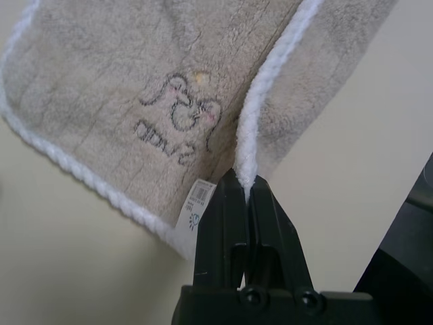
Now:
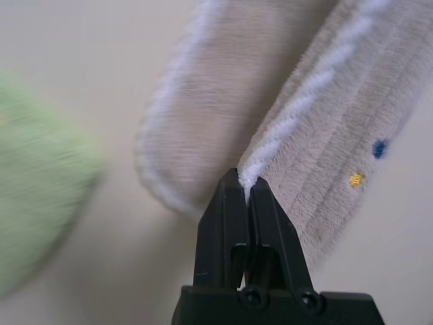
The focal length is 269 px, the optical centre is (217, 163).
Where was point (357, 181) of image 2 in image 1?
hidden
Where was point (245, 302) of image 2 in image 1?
on the gripper
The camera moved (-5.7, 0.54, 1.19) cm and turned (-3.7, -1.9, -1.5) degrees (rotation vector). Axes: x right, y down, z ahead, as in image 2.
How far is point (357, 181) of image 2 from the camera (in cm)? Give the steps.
Match in image 1: hidden, so can't triangulate
Depth ≈ 16.8 cm
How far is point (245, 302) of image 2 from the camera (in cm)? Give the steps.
Match in image 1: it moves with the camera, so can't triangulate
Depth ≈ 6.0 cm
